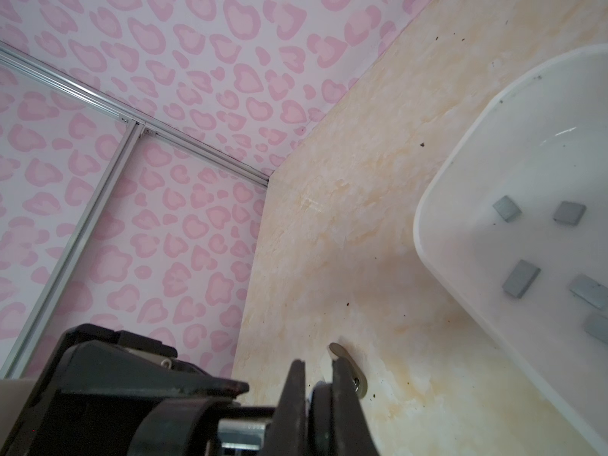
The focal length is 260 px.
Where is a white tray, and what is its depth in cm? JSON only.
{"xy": [577, 135], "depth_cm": 19.6}
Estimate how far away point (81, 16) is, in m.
0.533
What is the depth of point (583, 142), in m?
0.193
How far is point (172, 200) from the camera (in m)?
0.741
